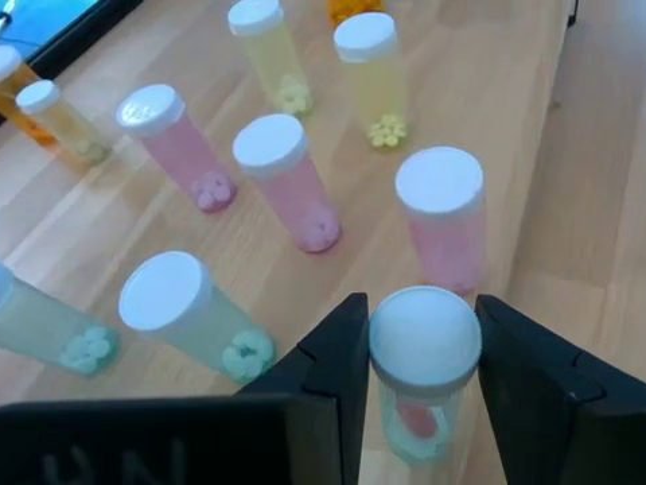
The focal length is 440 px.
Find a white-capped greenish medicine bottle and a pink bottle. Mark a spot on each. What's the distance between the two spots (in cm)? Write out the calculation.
White-capped greenish medicine bottle: pixel (6, 314), depth: about 15.0 cm
Pink bottle: pixel (152, 115), depth: about 17.9 cm
Offset across the image: about 8.6 cm
Depth offset = 17.9 - 15.0 = 2.9 cm
Straight-line distance = sqrt(offset across the image^2 + depth offset^2) = sqrt(8.6^2 + 2.9^2) = 9.1 cm
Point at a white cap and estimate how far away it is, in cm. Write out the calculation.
Position in the image: (364, 35)
Edges: (334, 42), (395, 32)
Apparent span = sqrt((395 - 334)^2 + (42 - 32)^2) = 62 px
Actual span: about 2.6 cm
Depth = focal length * actual span / apparent span = 440 * 2.6 / 62 = 18.5 cm
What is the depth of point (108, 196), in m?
0.321
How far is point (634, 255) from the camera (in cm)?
22.2
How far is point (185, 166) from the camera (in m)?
0.205
